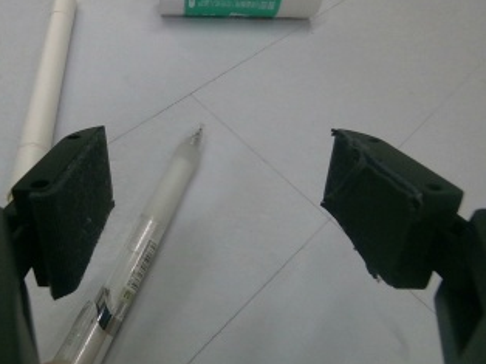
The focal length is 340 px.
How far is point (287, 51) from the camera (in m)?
0.20
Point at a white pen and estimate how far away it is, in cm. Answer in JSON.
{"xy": [84, 349], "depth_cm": 11.1}
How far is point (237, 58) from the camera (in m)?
0.19
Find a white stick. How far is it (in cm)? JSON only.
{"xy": [36, 143], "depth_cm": 14.4}
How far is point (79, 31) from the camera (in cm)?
19.4
